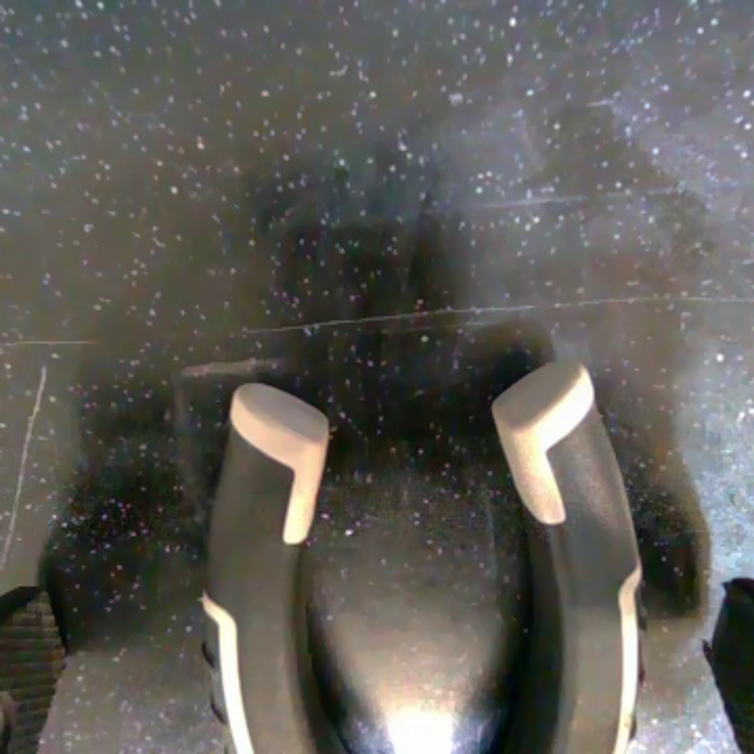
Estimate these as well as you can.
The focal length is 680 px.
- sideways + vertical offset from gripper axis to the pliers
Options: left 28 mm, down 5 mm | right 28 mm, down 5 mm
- right 28 mm, down 5 mm
